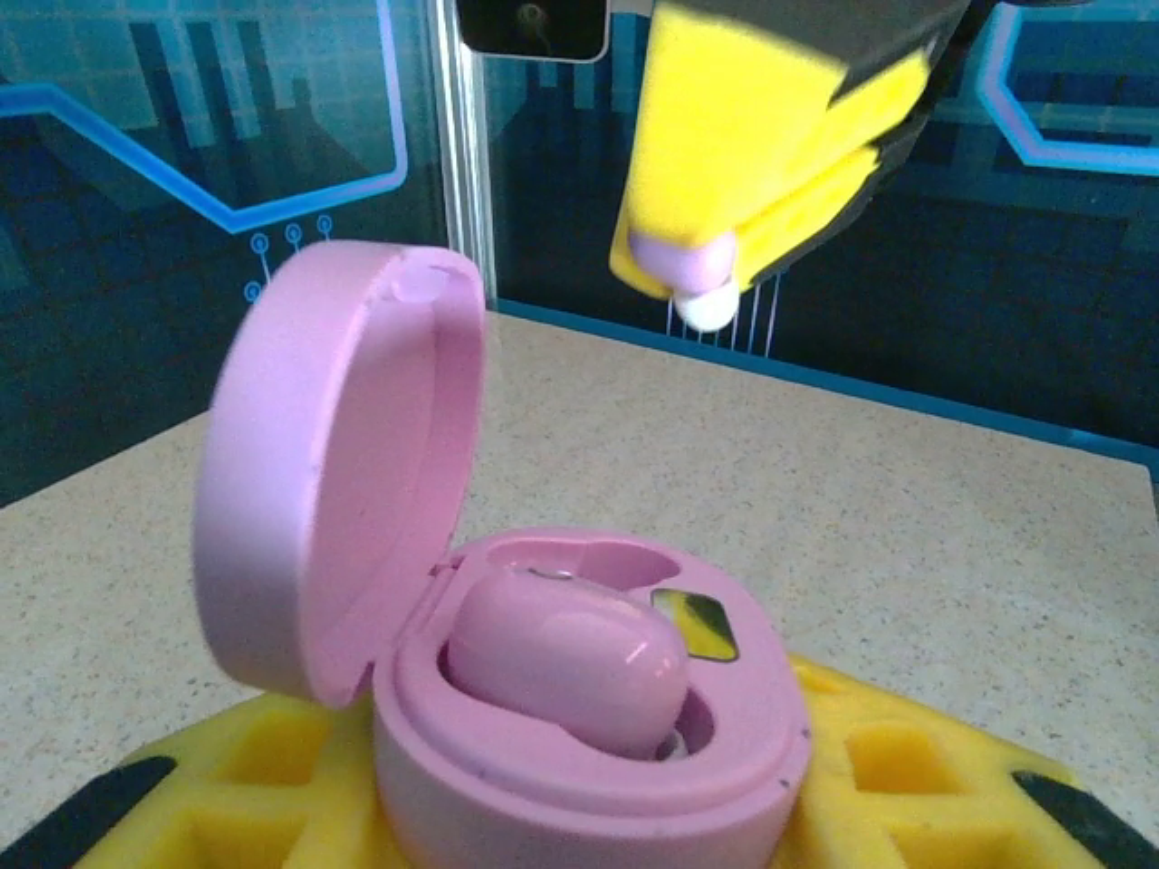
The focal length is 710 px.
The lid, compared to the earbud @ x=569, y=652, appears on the left side in the image.
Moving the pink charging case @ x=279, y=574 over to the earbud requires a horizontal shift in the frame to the right.
